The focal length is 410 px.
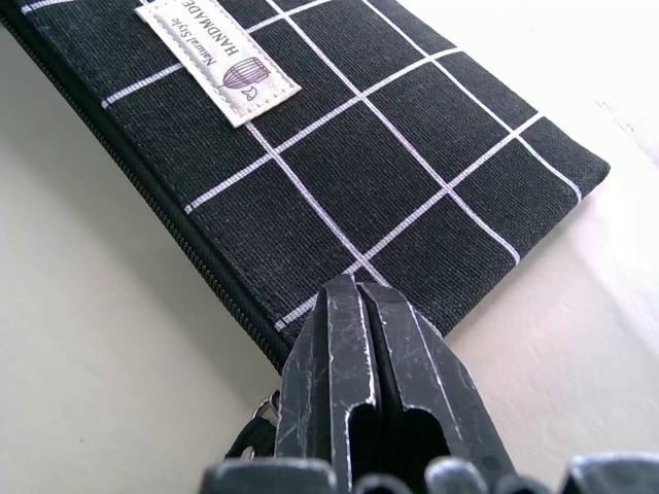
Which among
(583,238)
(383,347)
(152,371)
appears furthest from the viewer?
(583,238)

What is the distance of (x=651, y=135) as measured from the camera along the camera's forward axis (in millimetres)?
173

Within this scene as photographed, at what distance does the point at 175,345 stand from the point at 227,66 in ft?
0.281

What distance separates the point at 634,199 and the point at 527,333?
0.264 feet

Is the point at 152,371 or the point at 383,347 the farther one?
the point at 152,371

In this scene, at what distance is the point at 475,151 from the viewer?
0.436 ft

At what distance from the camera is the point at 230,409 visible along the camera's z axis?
0.105 metres

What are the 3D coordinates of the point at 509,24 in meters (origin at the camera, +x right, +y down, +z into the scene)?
(0.089, -0.108, 0.194)

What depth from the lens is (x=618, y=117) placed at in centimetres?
17.5

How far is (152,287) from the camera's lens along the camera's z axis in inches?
4.60

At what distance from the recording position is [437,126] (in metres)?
0.134

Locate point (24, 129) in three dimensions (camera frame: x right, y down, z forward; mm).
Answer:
(-100, -39, 134)

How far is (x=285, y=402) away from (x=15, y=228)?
0.110 m

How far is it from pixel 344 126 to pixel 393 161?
0.019 m

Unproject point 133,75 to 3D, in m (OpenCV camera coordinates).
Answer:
(-0.057, -0.051, 0.119)

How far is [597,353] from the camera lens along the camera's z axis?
126 millimetres

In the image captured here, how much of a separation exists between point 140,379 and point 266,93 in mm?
91

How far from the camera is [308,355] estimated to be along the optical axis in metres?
0.069

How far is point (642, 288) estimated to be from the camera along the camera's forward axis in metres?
0.140

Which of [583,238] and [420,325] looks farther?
[583,238]

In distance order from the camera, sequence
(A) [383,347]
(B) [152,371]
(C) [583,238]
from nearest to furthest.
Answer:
(A) [383,347] < (B) [152,371] < (C) [583,238]

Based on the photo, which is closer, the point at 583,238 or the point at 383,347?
the point at 383,347
